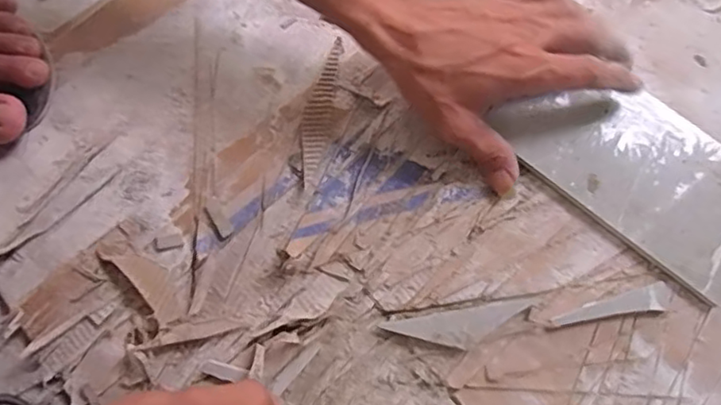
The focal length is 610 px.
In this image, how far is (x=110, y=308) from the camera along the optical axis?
406mm

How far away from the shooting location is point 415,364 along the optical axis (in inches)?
15.89

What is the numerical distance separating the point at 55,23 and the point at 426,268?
345 millimetres

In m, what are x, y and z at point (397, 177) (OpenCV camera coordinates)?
(0.026, -0.018, 0.438)

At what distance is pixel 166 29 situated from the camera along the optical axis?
46.6 centimetres

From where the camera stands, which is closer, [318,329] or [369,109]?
[318,329]

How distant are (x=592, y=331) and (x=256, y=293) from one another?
22.7 cm

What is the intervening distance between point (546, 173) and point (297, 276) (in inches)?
7.47

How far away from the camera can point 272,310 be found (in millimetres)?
409

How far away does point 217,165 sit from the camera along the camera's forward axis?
1.436ft

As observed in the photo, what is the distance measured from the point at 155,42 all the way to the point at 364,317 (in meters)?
0.259

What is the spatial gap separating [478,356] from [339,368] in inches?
3.58

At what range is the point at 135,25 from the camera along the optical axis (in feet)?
1.533

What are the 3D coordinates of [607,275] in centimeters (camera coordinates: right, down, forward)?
(16.9, 5.0, 42.0)

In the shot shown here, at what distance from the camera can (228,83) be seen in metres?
0.456

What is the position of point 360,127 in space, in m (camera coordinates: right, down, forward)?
(0.000, -0.055, 0.448)

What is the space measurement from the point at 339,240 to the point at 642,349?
21.5 centimetres

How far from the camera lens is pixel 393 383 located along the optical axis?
40.2cm

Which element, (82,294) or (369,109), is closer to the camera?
(82,294)

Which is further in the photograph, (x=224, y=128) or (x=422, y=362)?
(x=224, y=128)

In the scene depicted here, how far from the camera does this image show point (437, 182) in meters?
0.436
